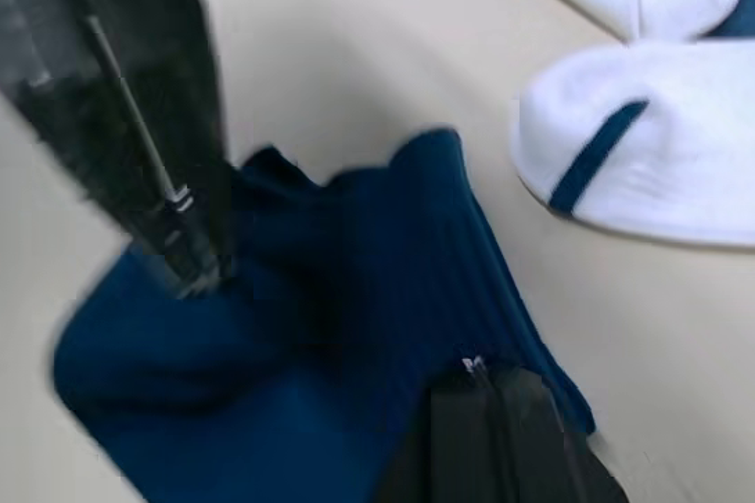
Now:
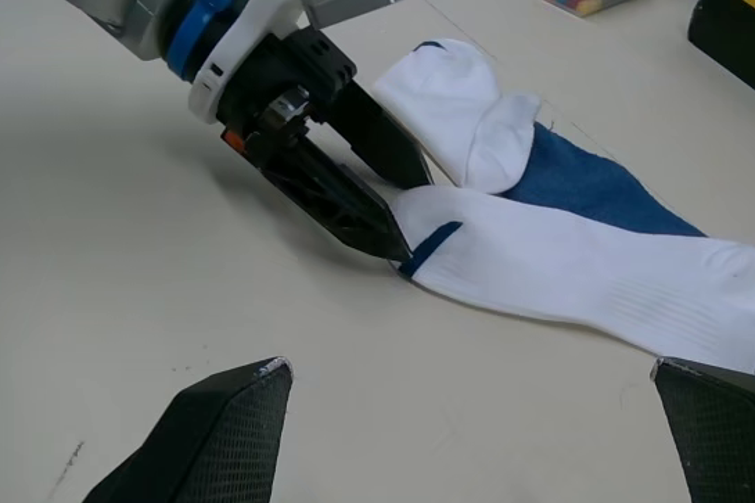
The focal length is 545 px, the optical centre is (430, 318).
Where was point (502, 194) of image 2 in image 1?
[709, 34]
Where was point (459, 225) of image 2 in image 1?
[642, 107]
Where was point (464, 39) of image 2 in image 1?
out of view
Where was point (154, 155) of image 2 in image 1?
hidden
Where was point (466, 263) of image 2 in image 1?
[663, 171]
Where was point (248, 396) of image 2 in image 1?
on the gripper
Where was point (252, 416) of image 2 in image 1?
on the gripper
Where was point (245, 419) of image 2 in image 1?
on the gripper
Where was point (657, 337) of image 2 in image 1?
out of view
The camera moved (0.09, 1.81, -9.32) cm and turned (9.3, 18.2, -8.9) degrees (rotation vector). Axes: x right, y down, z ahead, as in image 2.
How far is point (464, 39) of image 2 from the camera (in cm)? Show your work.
Match in image 1: out of view, so can't triangulate
Estimated depth: about 44.8 cm
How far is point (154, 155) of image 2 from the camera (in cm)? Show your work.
Match in image 1: hidden, so can't triangulate
Estimated depth: about 27.9 cm
